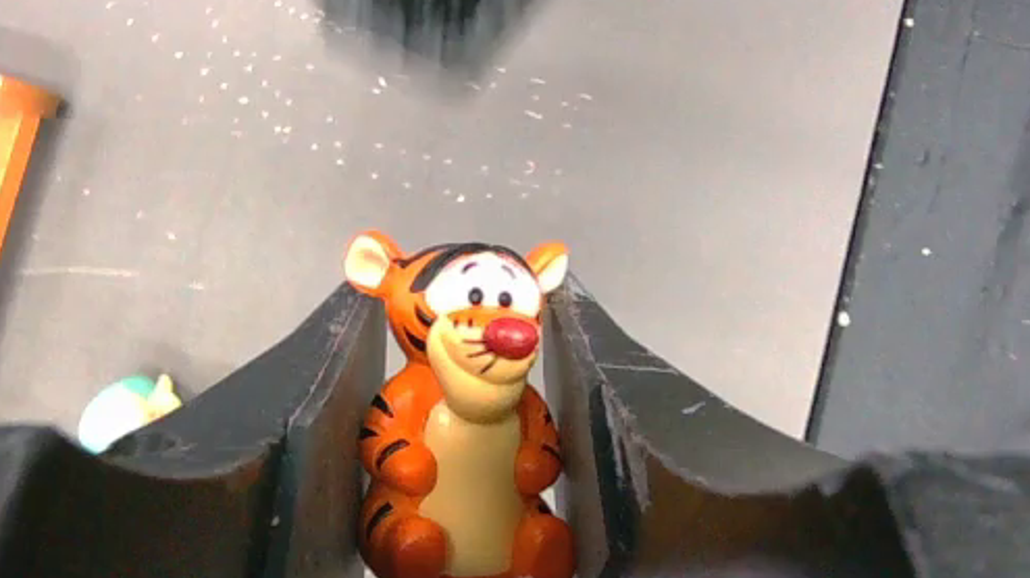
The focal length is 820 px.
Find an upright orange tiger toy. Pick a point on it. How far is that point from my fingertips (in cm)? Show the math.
Where the fingertips would meet: at (463, 291), depth ≈ 14.9 cm
Upright orange tiger toy: at (458, 456), depth ≈ 10.8 cm
Ahead = object depth - fingertip depth = 10.8 - 14.9 = -4.1 cm
Right of the fingertips ≈ -0.1 cm
Down from the fingertips ≈ 1.7 cm
Straight-line distance = √(ahead² + right² + down²) = √((-4.1)² + (-0.1)² + 1.7²) = 4.4 cm
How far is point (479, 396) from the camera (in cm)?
10.6
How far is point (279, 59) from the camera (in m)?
0.334
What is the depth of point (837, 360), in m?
0.264
